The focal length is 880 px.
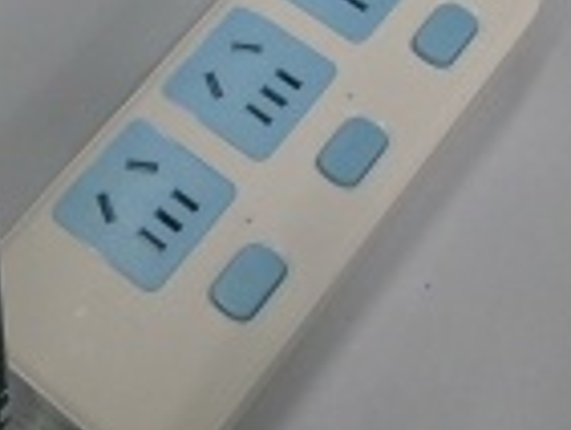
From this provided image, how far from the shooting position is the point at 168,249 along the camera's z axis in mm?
212

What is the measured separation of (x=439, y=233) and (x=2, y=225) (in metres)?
0.122

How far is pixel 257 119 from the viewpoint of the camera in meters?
0.223

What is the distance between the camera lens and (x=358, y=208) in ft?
0.710

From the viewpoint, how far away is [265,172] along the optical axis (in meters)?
0.218

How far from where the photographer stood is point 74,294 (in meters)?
0.209

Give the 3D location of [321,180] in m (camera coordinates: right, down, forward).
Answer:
(0.009, -0.009, 0.218)

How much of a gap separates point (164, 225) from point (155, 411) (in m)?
0.044

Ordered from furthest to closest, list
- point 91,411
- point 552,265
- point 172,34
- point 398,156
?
point 172,34 > point 552,265 > point 398,156 > point 91,411

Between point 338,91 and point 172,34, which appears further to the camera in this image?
point 172,34

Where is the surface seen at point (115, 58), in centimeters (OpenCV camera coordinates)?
(-5.1, -4.7, 26.0)

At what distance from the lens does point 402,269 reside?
0.241m

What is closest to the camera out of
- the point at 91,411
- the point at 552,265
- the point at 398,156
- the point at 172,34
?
the point at 91,411

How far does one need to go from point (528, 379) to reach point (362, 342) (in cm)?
4.4

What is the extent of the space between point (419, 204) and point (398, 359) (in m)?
0.043

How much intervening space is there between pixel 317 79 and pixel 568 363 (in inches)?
3.92

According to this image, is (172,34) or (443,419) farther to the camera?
(172,34)

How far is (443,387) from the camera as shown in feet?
0.762

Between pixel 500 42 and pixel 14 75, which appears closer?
pixel 500 42

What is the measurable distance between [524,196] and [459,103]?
0.039 m

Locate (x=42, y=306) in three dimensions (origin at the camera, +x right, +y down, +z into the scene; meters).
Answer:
(-0.058, 0.022, 0.208)

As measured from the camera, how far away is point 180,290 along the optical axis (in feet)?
0.686

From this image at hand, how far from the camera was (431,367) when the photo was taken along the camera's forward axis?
9.20 inches
